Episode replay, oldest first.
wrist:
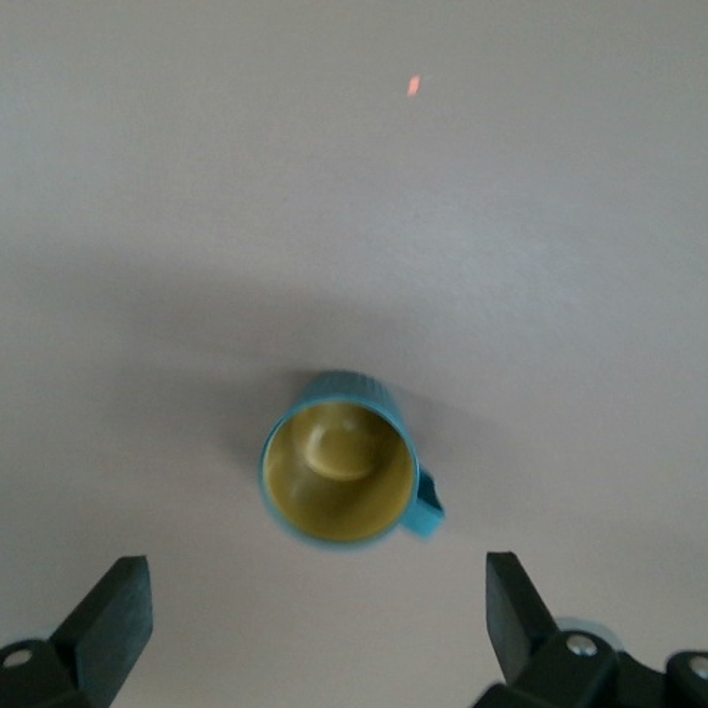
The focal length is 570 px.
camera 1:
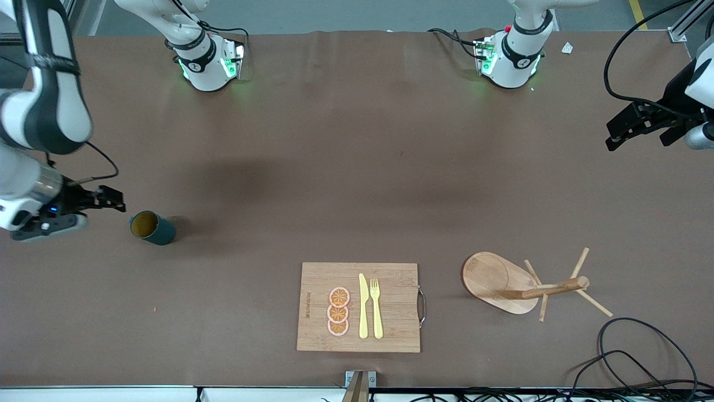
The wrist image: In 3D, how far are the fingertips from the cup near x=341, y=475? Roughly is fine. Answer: 21 centimeters
